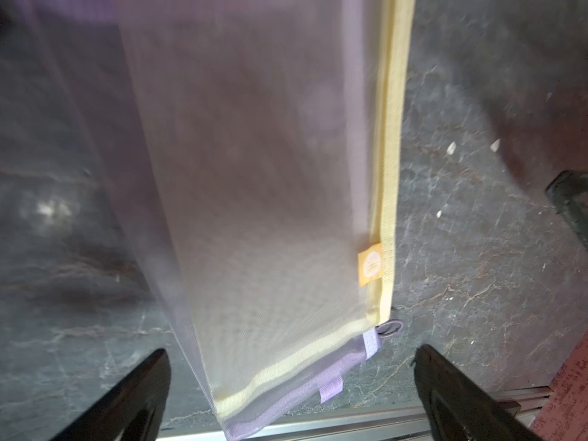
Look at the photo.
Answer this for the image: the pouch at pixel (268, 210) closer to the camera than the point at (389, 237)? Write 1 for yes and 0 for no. 1
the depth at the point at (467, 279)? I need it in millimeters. Looks like 232 millimetres.
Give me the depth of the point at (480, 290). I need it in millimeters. It's roughly 249 millimetres from the lens.
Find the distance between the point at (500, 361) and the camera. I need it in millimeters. Somewhere near 349 millimetres.
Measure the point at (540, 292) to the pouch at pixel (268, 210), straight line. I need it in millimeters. 401 millimetres
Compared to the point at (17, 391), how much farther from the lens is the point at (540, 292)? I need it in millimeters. It's 220 millimetres deeper.
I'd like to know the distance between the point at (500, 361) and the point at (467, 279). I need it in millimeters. That's roughly 219 millimetres.
